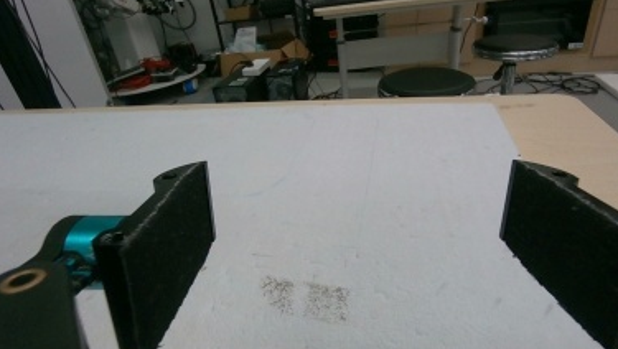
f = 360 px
sensor-to-point at (170, 55) distance: 3079 mm
depth at the small dark stain @ (309, 295): 198 mm
viewer distance to the point at (432, 186): 272 mm
depth order the point at (371, 255) vs the point at (299, 13) - farther: the point at (299, 13)
the point at (277, 343) z-depth: 175 mm
